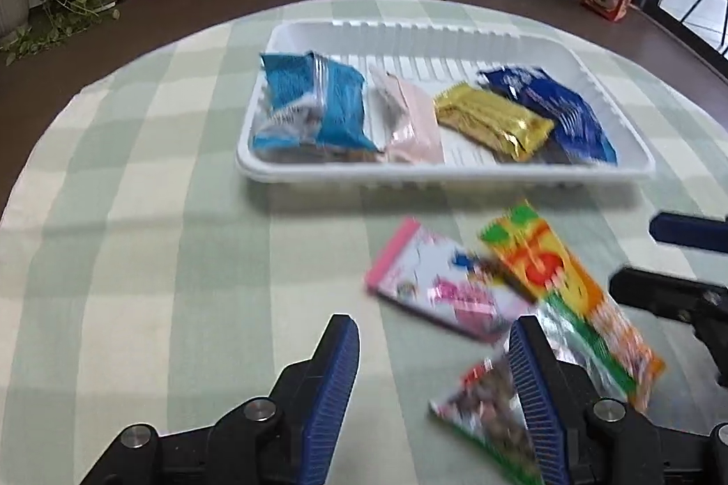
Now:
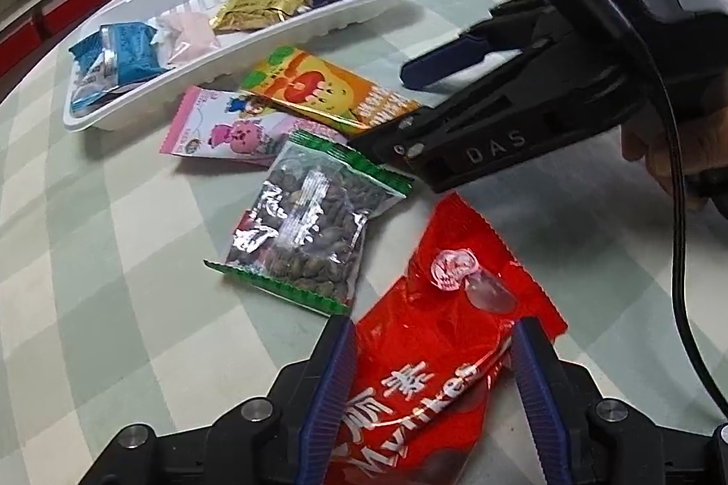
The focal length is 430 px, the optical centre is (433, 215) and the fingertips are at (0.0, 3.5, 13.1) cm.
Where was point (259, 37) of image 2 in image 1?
[502, 173]
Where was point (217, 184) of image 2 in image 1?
[416, 332]
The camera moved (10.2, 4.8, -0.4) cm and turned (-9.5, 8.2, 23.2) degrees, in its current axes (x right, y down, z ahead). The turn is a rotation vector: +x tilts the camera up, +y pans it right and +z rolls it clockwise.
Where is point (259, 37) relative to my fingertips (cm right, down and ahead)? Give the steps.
Match in image 1: (502, 173)
Lens distortion: too large to triangulate
Depth by eye ≈ 26.1 cm
Right of the camera ≈ -12.0 cm
Down from the camera ≈ -12.3 cm
Offset = (right, down, depth) − fingertips = (-12.0, -12.3, 26.1) − (0.0, 3.5, 13.1) = (-12.0, -15.8, 13.0) cm
If I closed now, would that point be between the fingertips? no
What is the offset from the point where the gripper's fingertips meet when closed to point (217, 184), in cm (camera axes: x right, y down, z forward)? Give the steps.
Match in image 1: (416, 332)
Lens distortion: too large to triangulate
Depth by eye ≈ 22.4 cm
Right of the camera ≈ -12.4 cm
Down from the camera ≈ -1.8 cm
Offset = (right, down, depth) − fingertips = (-12.4, -1.8, 22.4) − (0.0, 3.5, 13.1) = (-12.4, -5.3, 9.3) cm
If I closed now, would that point be between the fingertips? no
